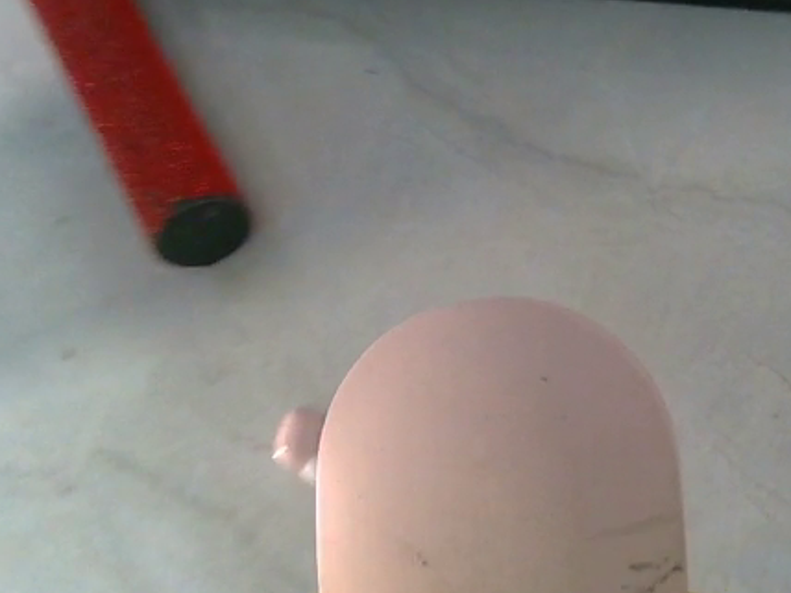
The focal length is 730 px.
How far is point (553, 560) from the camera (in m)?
0.075
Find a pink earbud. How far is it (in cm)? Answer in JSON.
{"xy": [296, 440], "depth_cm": 25.0}
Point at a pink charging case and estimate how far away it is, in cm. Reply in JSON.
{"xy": [499, 518], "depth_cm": 7.6}
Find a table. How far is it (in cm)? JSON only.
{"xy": [651, 204], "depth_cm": 26.3}
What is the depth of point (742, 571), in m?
0.228
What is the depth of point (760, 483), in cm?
23.4
